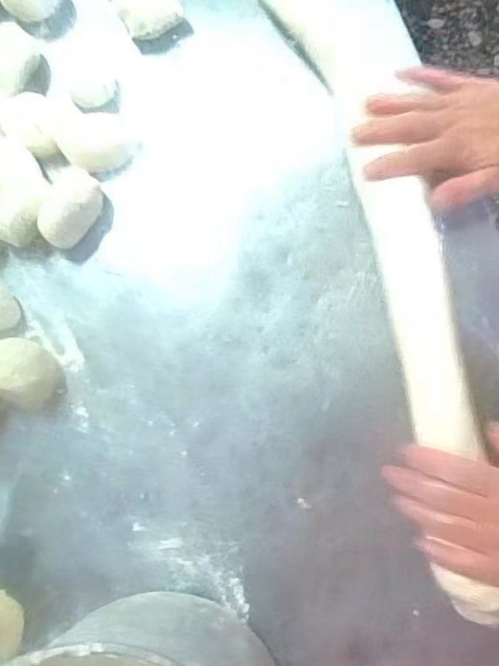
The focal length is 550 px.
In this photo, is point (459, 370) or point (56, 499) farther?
point (56, 499)

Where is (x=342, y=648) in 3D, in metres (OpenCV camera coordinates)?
(0.072, 0.241, 0.411)

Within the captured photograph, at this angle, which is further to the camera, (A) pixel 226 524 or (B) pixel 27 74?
(B) pixel 27 74

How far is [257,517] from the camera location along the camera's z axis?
1.430ft

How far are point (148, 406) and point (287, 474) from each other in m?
0.128

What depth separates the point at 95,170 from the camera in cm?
50.9

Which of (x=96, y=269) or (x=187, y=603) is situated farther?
(x=96, y=269)

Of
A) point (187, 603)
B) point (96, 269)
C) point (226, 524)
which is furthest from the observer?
point (96, 269)

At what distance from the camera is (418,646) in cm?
40.6

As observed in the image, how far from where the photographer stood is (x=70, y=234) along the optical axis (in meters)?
0.490

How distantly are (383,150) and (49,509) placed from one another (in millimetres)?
401

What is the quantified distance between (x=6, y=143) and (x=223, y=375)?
274 millimetres

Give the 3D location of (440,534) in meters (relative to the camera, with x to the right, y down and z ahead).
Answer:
(0.137, 0.145, 0.380)

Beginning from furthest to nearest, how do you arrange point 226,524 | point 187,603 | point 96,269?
point 96,269 → point 226,524 → point 187,603

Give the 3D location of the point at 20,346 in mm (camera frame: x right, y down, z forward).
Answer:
(-181, 11, 463)

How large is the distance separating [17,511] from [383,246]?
367 millimetres

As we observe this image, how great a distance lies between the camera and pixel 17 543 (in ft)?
1.512

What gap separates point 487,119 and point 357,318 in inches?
7.38

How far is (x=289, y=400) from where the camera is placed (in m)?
0.450

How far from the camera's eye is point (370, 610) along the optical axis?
413 mm

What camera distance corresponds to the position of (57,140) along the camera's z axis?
0.506 meters

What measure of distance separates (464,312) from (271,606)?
11.14 inches

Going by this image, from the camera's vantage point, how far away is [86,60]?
0.544 m
